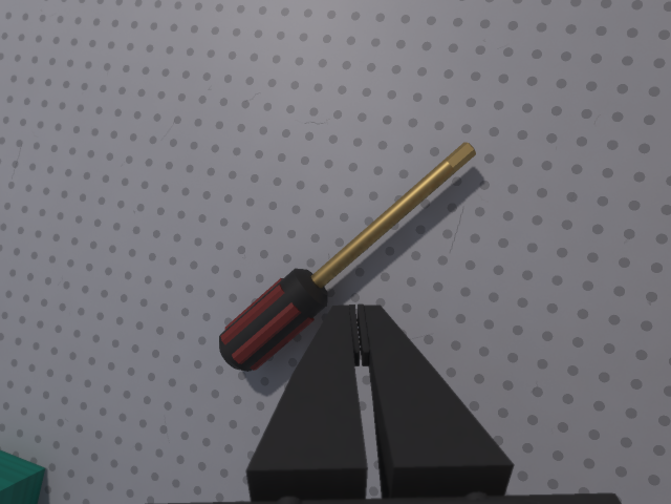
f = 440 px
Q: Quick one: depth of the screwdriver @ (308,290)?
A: 16.1 centimeters.
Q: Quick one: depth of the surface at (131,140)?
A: 20.1 centimeters.
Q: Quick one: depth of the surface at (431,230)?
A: 17.2 centimeters.
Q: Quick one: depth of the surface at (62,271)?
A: 20.6 centimeters.
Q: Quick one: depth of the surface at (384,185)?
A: 17.6 centimeters.
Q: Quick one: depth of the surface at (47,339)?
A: 20.6 centimeters.
